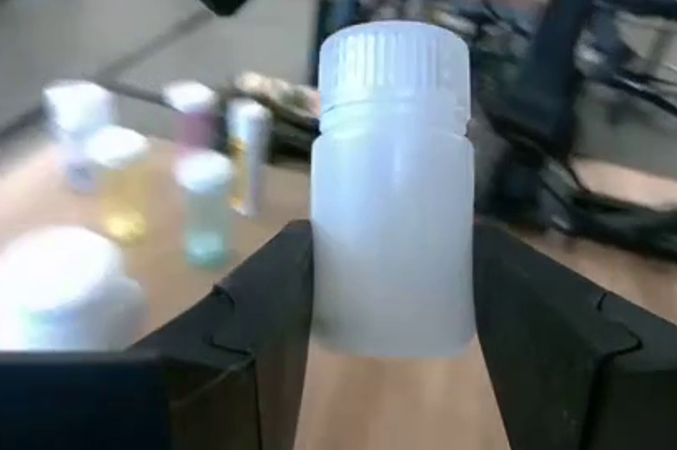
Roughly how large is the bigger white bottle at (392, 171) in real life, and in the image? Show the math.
True size: about 6.1 cm
Edge pixels: (392, 22), (392, 356)
Size in the image = 356 - 22 = 334 px
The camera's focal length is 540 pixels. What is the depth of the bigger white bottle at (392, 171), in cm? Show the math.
Depth = focal length * true size / size in the image = 540 * 6.1 / 334 = 9.9 cm
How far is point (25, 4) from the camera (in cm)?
310.3
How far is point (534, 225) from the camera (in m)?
0.60
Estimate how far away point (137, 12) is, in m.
3.21
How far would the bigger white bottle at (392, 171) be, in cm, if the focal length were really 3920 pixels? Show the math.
Depth = focal length * true size / size in the image = 3920 * 6.1 / 334 = 71.6 cm
